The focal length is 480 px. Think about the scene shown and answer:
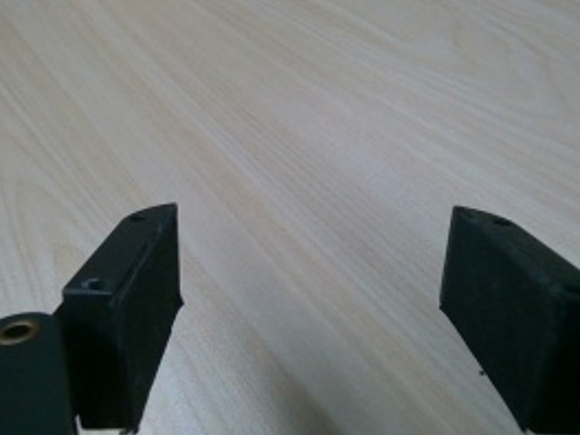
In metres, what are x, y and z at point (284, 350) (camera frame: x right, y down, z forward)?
(-0.002, 0.038, 0.138)

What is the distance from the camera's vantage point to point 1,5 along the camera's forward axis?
0.275 meters

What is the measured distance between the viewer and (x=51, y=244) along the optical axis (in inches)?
6.72

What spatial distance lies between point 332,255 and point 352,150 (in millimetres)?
43

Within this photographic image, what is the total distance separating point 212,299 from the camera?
0.149m

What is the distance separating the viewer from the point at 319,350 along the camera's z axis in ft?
0.447

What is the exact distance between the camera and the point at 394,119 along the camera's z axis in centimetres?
17.8

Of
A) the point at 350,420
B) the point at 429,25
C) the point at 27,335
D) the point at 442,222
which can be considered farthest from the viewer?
the point at 429,25

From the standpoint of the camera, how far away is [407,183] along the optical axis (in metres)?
0.162

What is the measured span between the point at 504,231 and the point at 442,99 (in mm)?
106

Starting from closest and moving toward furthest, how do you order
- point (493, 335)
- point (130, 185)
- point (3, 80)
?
point (493, 335), point (130, 185), point (3, 80)

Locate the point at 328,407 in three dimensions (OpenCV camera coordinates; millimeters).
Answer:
(10, 50, 128)

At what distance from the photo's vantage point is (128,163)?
186mm

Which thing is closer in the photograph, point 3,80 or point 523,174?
point 523,174

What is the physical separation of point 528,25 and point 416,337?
0.140 m

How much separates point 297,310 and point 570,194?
91 millimetres

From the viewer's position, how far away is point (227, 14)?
0.231m

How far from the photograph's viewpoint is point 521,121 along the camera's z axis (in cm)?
16.9

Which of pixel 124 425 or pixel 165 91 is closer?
pixel 124 425

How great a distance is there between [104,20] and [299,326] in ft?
0.657

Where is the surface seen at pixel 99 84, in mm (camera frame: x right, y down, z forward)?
(-89, -62, 217)

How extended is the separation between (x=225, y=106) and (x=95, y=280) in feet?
0.454

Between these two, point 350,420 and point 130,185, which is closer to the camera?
point 350,420
